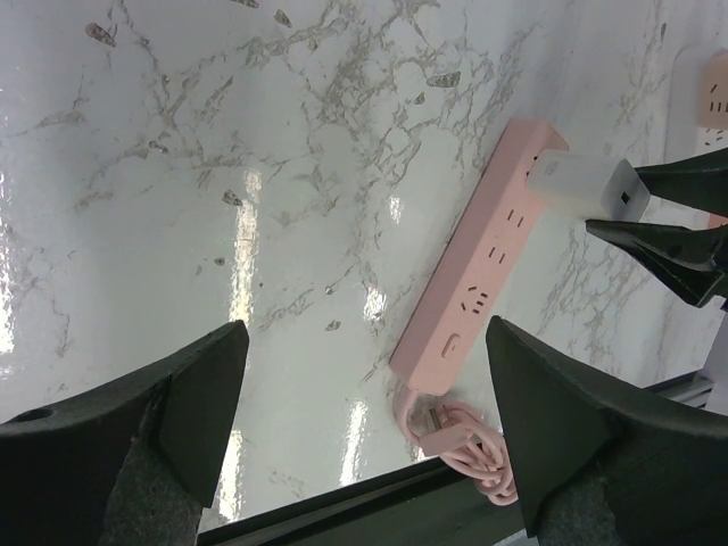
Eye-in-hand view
the depth at the surface at [571, 64]? Answer in a sentence.
=> It's roughly 12.8 inches from the lens.
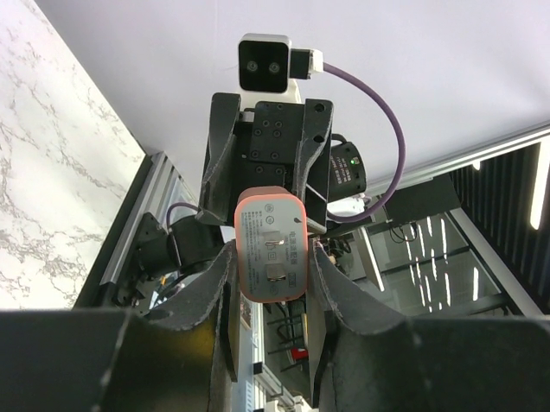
the depth at the surface at [466, 281]? Answer in a sentence.
=> It's roughly 158.8 inches from the lens.
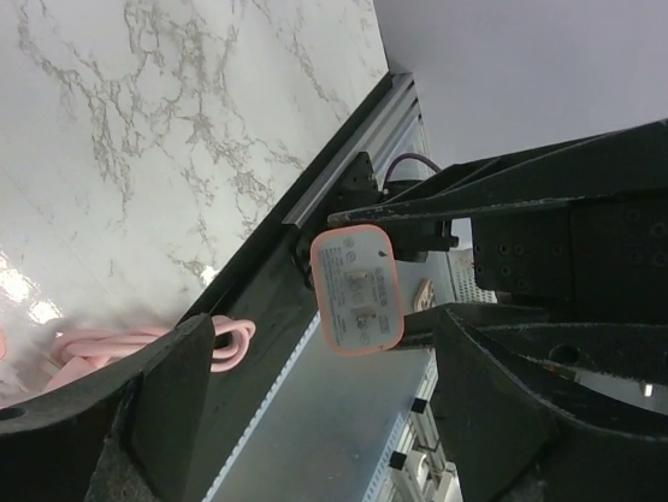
the depth at the surface at [324, 396]? Answer in a sentence.
=> It's roughly 23.9 inches from the lens.
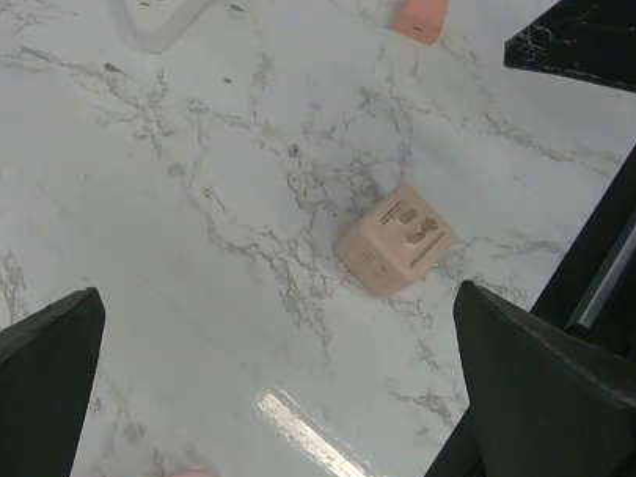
the depth at the surface at [531, 458]? Answer in a sentence.
=> It's roughly 4.2 inches from the lens.
